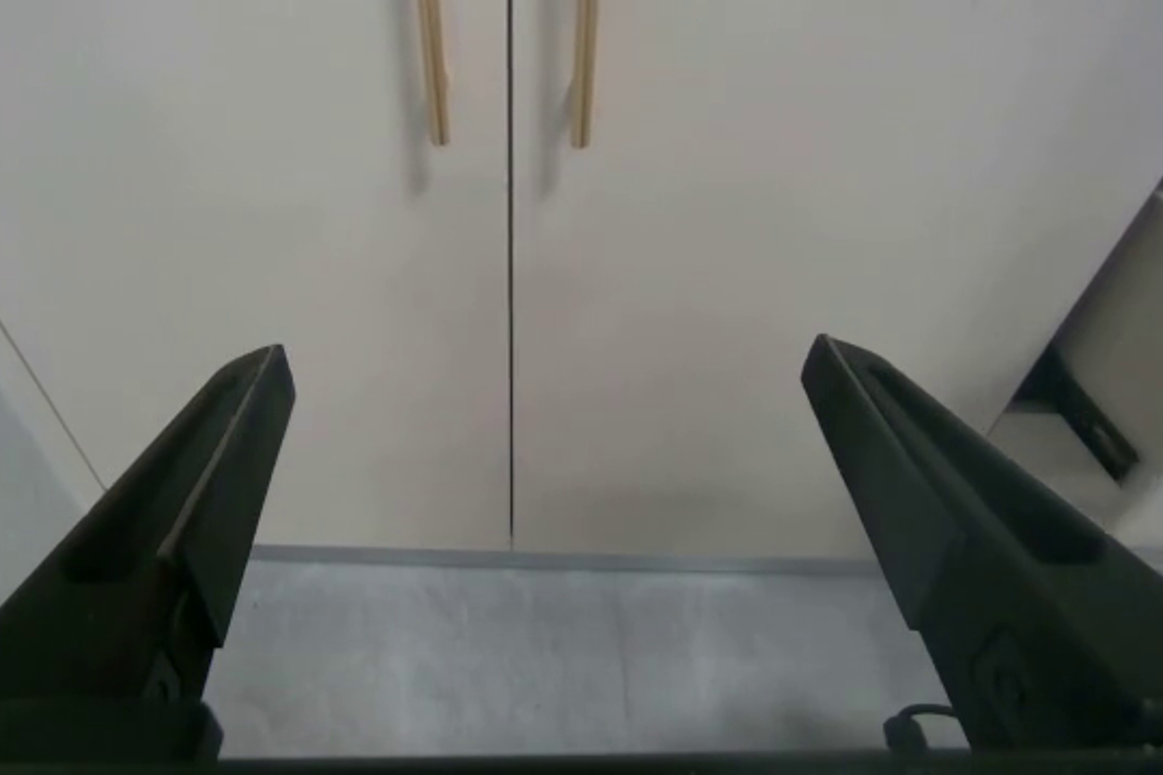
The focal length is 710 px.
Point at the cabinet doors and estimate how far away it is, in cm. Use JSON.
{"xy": [718, 280], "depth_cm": 47.1}
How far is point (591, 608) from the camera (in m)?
0.782
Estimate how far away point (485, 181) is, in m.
0.421
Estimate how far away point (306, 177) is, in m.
0.420
